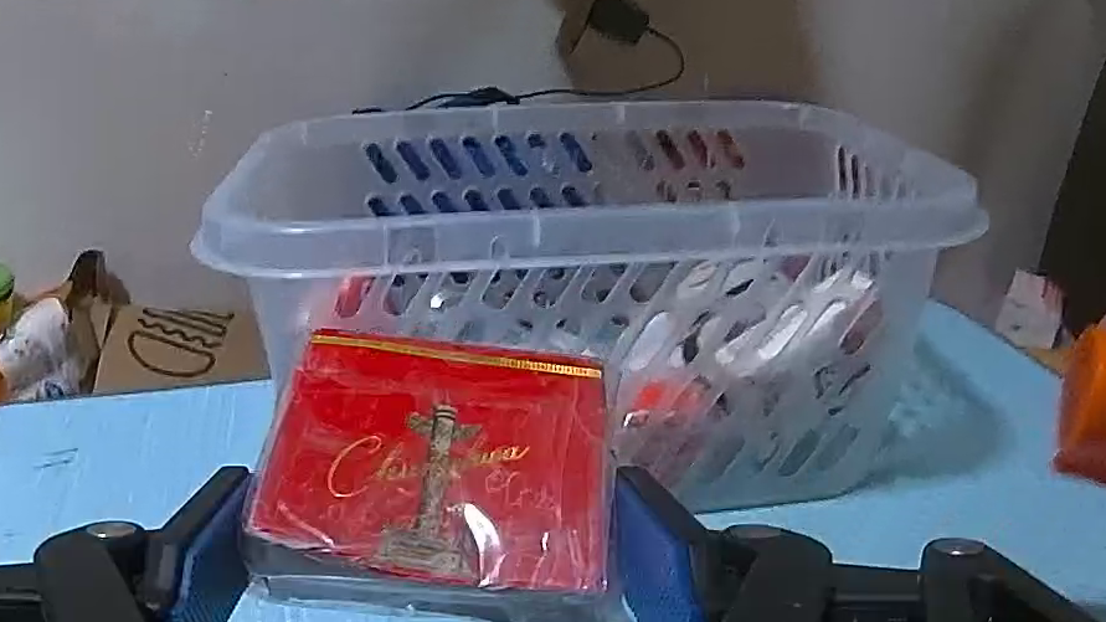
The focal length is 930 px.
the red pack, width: 2.0 inches.
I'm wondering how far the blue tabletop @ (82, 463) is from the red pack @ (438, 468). 12.3 inches.
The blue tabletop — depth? 15.6 inches.
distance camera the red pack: 5.3 inches.
